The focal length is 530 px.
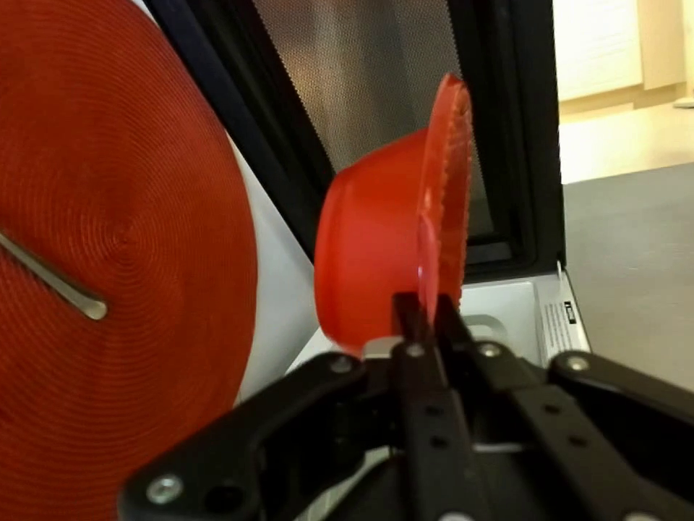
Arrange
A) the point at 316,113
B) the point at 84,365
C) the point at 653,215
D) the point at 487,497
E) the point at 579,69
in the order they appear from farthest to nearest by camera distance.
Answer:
the point at 579,69 > the point at 653,215 > the point at 316,113 > the point at 84,365 > the point at 487,497

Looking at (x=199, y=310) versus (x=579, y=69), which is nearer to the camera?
(x=199, y=310)

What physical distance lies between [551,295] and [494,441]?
1.583 feet

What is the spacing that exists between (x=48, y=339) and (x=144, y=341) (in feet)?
0.26

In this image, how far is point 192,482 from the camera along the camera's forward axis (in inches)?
3.37

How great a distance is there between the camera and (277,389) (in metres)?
0.11

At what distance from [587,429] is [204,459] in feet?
0.22

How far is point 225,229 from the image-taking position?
49.3cm

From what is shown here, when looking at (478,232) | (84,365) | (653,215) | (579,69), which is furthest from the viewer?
(579,69)

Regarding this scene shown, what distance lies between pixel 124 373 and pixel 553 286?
44.1 cm

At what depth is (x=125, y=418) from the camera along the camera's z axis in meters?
0.34

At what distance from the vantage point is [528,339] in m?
0.64

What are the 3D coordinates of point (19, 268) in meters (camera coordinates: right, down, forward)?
(-0.179, 0.004, 0.283)

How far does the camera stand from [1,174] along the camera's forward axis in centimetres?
28.1

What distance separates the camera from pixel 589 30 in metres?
2.16

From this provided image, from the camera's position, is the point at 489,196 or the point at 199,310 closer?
the point at 199,310

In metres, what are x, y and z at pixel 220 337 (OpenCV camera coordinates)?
(-0.111, 0.067, 0.459)

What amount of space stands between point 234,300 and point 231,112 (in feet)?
0.56

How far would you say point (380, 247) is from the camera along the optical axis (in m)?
0.18

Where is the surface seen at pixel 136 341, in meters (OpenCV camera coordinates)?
(-0.146, 0.056, 0.362)

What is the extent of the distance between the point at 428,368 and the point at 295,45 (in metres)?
0.42

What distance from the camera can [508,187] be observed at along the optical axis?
1.805ft
